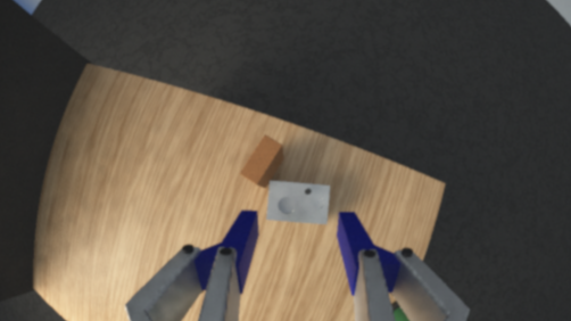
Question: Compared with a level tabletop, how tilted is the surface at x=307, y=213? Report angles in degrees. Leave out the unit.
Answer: 0

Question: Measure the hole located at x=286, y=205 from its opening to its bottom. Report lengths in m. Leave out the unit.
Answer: 0.007

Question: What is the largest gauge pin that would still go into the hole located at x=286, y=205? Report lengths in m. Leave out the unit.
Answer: 0.034

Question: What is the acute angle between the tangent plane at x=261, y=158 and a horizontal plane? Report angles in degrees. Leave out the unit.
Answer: 0

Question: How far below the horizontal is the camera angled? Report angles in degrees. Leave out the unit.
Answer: 81

